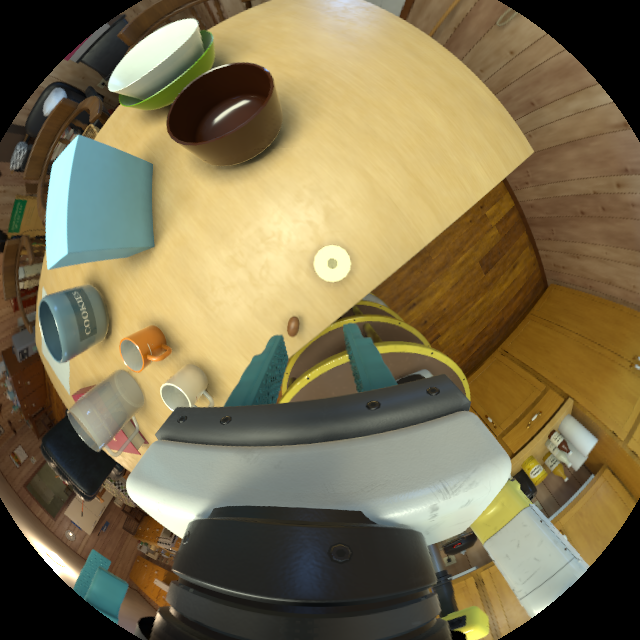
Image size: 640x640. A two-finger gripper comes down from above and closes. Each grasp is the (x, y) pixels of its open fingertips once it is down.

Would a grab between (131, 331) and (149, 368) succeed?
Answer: Yes

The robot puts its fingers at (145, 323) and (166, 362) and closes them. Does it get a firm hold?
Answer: No

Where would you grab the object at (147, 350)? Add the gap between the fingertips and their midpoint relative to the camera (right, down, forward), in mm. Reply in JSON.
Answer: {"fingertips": [[133, 329], [152, 367]], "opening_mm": 90, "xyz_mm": [-369, 60, 354]}

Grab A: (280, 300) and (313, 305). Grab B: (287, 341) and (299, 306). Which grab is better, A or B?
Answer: B

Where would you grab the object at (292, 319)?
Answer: [[281, 325], [306, 324]]

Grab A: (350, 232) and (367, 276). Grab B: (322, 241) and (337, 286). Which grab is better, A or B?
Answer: B

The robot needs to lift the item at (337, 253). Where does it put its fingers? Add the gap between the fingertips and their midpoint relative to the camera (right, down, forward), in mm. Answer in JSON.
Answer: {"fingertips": [[318, 245], [346, 281]], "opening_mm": 79, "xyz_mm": [22, -98, 374]}

